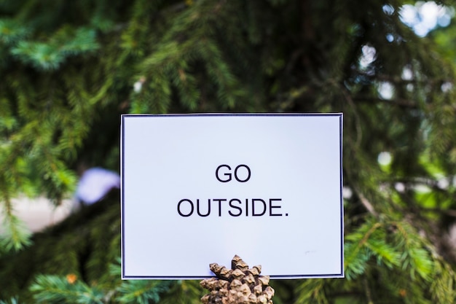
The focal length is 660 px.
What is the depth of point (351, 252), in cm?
51.5
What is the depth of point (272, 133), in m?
0.463
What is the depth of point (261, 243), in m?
0.463
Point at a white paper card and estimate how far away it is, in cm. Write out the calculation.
Pixel: (232, 195)
Edge pixels: (123, 195), (339, 192)
Apparent span = sqrt((339 - 123)**2 + (195 - 192)**2) = 216 px
Physical span ~ 15.2 cm
Depth = focal length * physical span / apparent span = 660 * 15.2 / 216 = 46.4 cm
